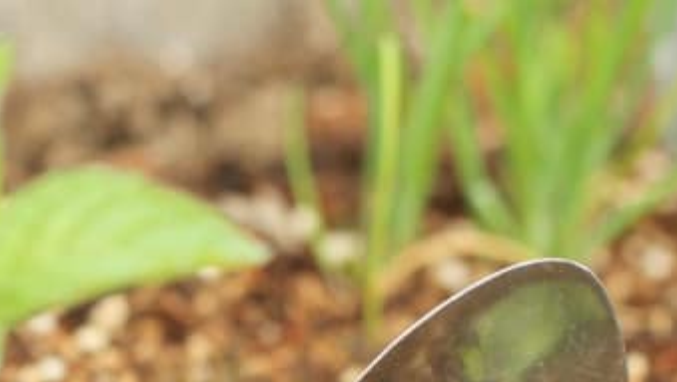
Query: I need to know if the blurred grass blade at (384, 179) is closer than 90 cm to the camera. (Y/N)
Result: Y
Query: I want to know how far the point at (232, 287) is from the camera.
Result: 51.2 cm
Query: Work out how far the point at (322, 323) is from the camera's viewpoint.
Result: 50.7 cm
Query: Now find how far the point at (232, 287) is from the blurred grass blade at (384, 179).
Result: 4.6 cm
Query: How far into the scene is the point at (550, 155), counting from the camera?
Result: 49.8 cm
Query: What distance separates the point at (562, 169) from the camera?
Result: 50.0 cm
